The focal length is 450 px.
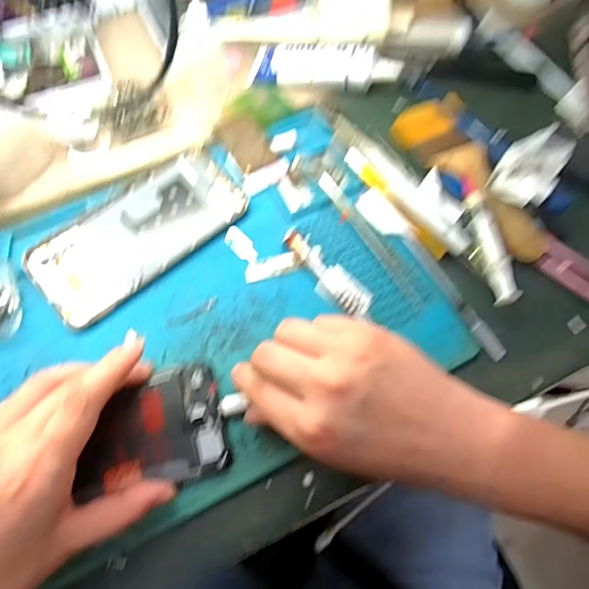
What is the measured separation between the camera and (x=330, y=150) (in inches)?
14.96

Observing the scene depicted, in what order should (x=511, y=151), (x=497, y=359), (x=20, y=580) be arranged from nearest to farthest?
(x=20, y=580), (x=497, y=359), (x=511, y=151)

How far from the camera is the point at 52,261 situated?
33.5cm

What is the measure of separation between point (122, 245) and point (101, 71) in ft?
0.62

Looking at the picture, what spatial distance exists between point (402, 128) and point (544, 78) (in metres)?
0.15

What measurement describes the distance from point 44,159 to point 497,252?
1.226ft

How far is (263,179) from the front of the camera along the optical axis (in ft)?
1.21

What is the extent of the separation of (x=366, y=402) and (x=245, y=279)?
151mm

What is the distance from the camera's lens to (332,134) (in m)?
0.39

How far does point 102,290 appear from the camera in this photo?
1.079 ft

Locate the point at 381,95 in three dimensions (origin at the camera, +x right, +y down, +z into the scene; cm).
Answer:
(8.0, -18.3, 41.1)

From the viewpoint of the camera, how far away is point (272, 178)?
0.37 metres

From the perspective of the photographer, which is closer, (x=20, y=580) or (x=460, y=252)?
(x=20, y=580)

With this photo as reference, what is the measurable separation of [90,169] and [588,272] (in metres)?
0.41

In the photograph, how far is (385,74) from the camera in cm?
39.7

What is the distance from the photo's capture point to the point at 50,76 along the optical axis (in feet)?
1.37

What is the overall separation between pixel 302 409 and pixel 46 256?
0.762ft

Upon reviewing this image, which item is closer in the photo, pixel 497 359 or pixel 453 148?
pixel 497 359

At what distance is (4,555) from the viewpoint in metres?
0.21

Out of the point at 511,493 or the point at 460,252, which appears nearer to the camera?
the point at 511,493

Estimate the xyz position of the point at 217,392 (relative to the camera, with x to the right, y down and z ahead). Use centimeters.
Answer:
(-5.1, 6.6, 30.0)

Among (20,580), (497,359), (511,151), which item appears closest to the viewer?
(20,580)

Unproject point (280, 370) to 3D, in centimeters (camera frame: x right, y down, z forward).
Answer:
(-0.8, 4.2, 24.5)
